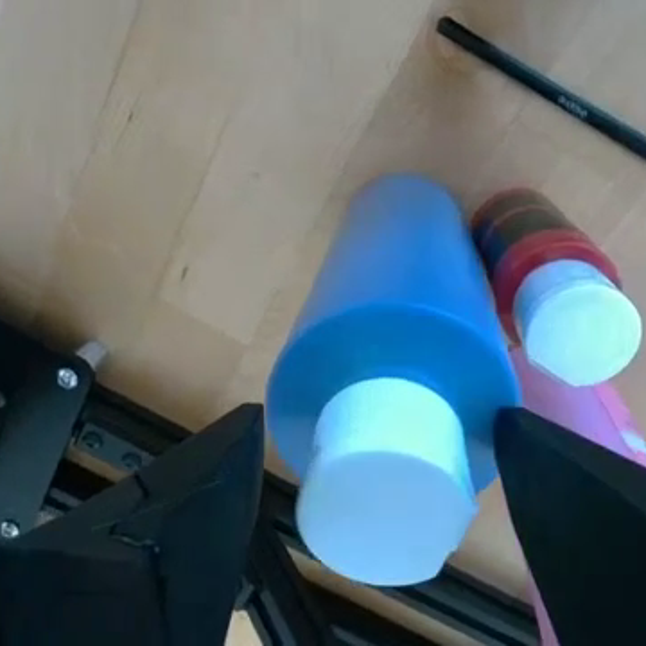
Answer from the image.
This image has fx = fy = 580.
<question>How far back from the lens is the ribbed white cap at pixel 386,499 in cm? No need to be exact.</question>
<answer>Approx. 9 cm.</answer>
